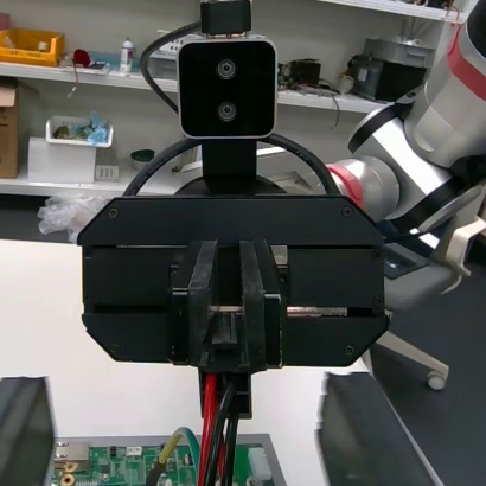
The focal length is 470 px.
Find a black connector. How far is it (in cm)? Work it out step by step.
Location: (236, 17)
Edge pixels: (200, 17), (250, 17)
Size in pixels = 250 − 200 = 50 px
Real size ≈ 2.2 cm
Depth = focal length × real size / size in pixels = 470 × 2.2 / 50 = 20.7 cm
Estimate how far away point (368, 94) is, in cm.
284.1
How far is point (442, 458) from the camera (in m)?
1.391
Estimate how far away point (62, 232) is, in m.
2.441
